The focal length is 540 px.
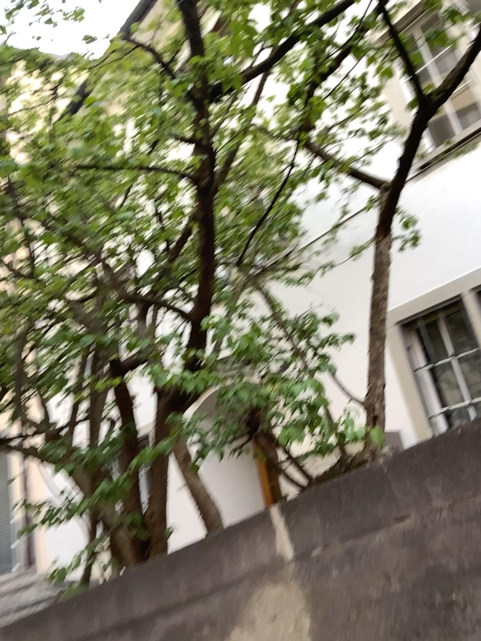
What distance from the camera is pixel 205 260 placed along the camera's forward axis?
6.78ft

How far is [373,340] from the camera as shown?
201 cm

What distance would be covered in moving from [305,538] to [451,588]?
0.37 meters

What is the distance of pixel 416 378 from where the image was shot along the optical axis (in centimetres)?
479

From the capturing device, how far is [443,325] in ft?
15.0

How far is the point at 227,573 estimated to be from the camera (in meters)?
1.52

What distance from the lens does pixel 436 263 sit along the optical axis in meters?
4.57

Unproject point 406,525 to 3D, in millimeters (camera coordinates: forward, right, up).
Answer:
(1257, 385, -486)

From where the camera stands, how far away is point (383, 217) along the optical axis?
204cm

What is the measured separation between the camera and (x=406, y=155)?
5.96 feet

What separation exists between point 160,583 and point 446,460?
0.97 metres

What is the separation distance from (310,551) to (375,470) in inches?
10.9

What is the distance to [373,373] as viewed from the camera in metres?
1.91

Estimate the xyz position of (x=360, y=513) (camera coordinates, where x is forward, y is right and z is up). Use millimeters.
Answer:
(1326, 295, -481)

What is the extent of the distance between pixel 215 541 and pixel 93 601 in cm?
61

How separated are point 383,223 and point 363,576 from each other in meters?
1.28

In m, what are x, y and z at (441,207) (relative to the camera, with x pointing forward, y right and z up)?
(4.59, 1.71, 0.95)
